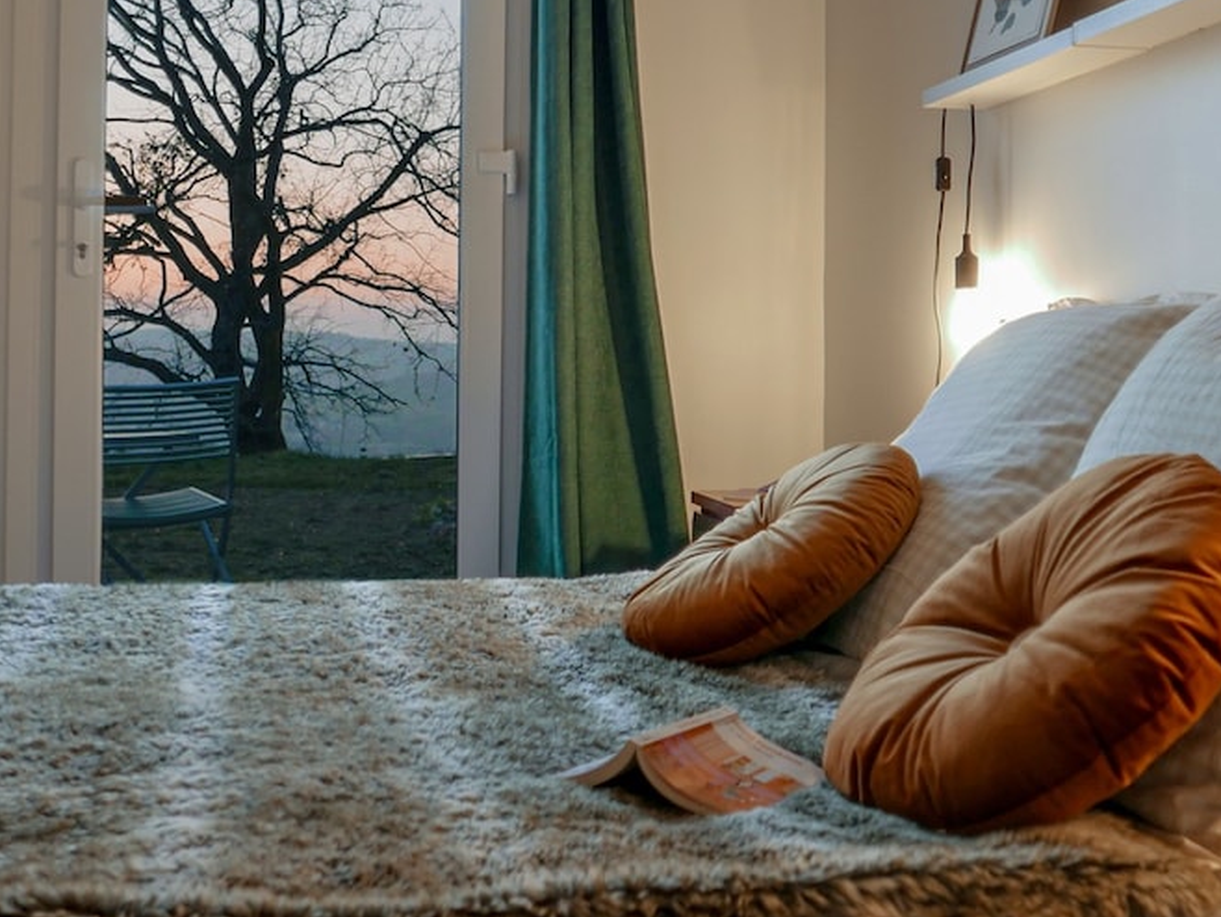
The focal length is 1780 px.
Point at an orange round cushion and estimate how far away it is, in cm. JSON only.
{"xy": [1058, 654], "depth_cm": 138.7}
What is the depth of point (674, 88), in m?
3.656
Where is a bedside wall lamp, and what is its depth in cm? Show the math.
Pixel: (965, 247)
Opposite edges: (965, 290), (971, 108)
Size in pixels = √((971 - 965)² + (290 - 108)²) = 182 px
Real size ≈ 29.5 cm
Depth = focal length × real size / size in pixels = 1780 × 29.5 / 182 = 288.5 cm
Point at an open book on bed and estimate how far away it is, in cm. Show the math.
Pixel: (704, 765)
Opposite edges: (563, 771), (824, 773)
Size in pixels = √((824 - 563)² + (773 - 771)²) = 261 px
Real size ≈ 22.3 cm
Depth = focal length × real size / size in pixels = 1780 × 22.3 / 261 = 152.1 cm
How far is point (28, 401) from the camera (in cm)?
326.4
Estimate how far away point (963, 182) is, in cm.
304.9
